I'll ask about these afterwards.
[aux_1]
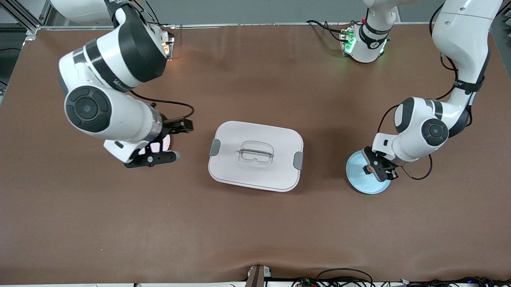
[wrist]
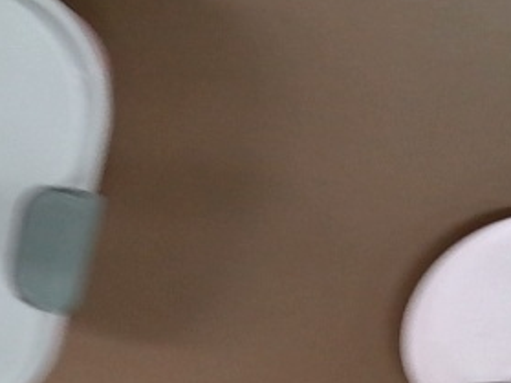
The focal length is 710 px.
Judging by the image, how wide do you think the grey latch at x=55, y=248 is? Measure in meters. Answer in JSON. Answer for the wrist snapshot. {"answer_m": 0.038}
